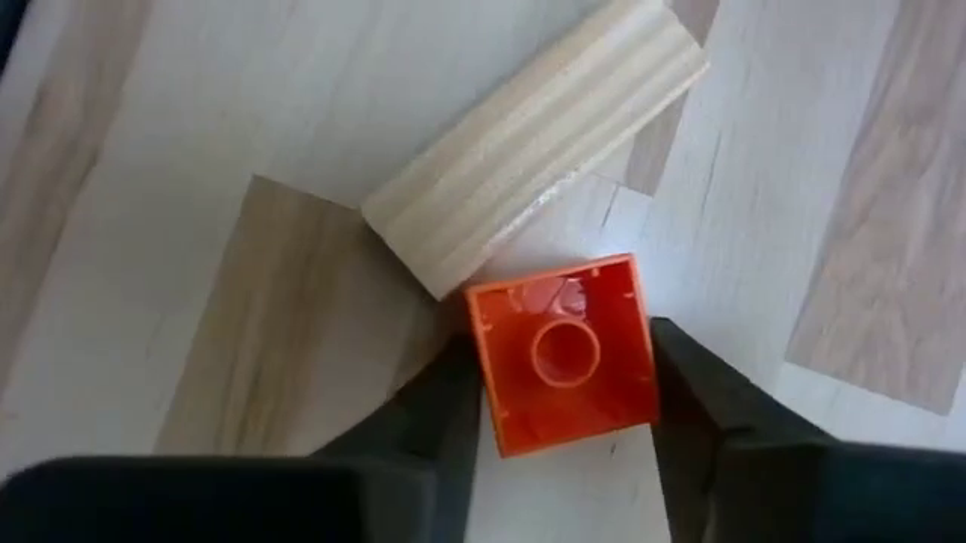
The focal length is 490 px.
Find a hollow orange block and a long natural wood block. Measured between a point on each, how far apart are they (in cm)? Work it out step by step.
Hollow orange block: at (562, 334), depth ≈ 8.9 cm
Long natural wood block: at (601, 82), depth ≈ 9.0 cm
Gap across the image ≈ 4.7 cm
Depth gap = 9.0 - 8.9 = 0.1 cm
Total distance = √(gap across the image² + depth gap²) = √(4.7² + 0.1²) = 4.7 cm
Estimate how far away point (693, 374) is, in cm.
7.6
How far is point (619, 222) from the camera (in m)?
0.106
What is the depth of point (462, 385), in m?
0.078
